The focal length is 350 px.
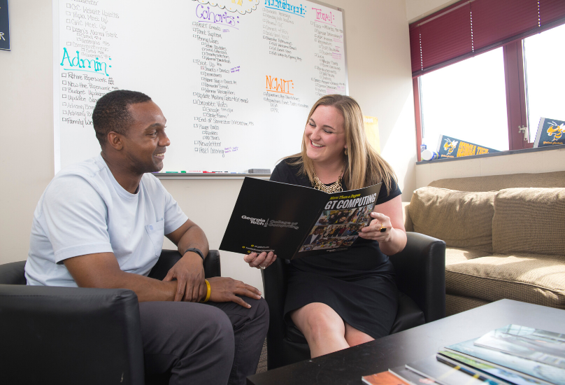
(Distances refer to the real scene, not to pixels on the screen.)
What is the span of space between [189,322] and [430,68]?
10.6 ft

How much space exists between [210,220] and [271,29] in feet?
4.63

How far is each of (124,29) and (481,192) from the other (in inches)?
95.7

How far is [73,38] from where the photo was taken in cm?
182

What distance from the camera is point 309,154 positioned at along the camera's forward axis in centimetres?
143

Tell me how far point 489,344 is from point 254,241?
2.14 ft

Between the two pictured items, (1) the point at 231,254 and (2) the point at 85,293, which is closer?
(2) the point at 85,293

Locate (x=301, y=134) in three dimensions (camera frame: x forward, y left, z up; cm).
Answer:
(263, -14, 43)

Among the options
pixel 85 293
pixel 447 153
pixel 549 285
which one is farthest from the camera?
pixel 447 153

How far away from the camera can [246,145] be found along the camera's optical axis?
2.34 m

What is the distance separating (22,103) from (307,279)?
5.32 feet

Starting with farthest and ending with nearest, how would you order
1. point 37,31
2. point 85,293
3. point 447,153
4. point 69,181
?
point 447,153, point 37,31, point 69,181, point 85,293

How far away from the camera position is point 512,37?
8.82ft

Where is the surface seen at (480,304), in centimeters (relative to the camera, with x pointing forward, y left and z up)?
(165, -92, -52)

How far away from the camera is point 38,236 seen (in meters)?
0.99

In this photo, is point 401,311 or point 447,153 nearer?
point 401,311

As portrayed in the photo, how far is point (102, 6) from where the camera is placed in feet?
6.22

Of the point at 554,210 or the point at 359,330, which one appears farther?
the point at 554,210

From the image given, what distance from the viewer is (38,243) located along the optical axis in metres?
1.00

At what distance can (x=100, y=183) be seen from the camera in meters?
1.05

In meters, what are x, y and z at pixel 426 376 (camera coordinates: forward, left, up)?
(0.62, -0.25, -0.32)

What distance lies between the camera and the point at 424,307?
1.30 metres

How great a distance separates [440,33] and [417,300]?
2.72 m
